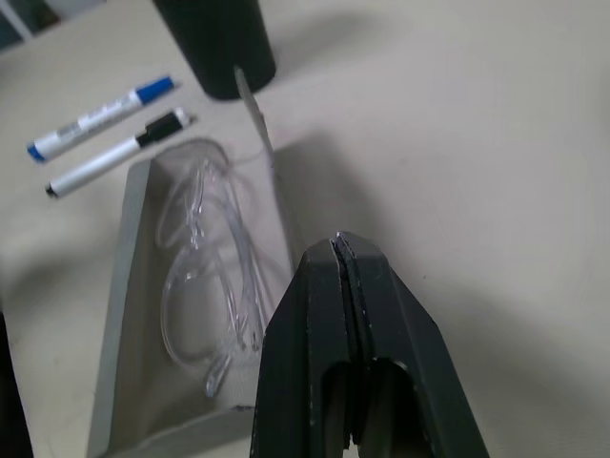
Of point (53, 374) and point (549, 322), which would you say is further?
point (53, 374)

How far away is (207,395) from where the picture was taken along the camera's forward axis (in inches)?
5.62

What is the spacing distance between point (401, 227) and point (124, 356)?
0.12 m

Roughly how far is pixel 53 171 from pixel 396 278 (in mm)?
314

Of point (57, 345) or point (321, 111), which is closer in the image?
point (57, 345)

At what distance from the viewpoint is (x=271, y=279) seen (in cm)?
16.7

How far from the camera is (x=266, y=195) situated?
20.4cm

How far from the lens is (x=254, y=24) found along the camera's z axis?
0.27 metres

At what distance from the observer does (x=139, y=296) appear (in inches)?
6.36

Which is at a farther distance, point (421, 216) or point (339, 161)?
point (339, 161)

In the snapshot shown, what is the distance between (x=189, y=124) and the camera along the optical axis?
0.28 m

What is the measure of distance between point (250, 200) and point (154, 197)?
0.05m

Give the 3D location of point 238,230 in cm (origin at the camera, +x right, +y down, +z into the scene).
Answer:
(-3.1, 0.1, 18.8)

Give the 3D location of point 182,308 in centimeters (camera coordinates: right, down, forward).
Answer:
(-5.4, 3.7, 17.1)

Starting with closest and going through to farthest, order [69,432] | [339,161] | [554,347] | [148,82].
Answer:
[554,347]
[69,432]
[339,161]
[148,82]

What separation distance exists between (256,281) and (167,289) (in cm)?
4.6

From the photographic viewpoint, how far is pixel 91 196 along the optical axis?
10.15 inches

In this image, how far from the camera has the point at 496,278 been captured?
0.14 meters

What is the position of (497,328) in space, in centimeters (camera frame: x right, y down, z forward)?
(6.7, 3.5, 12.8)

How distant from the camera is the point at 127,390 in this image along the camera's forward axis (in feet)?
0.43

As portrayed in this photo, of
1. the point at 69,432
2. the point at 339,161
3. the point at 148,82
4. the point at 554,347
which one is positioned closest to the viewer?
the point at 554,347

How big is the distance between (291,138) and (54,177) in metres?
0.19

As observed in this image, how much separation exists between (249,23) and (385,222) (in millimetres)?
182
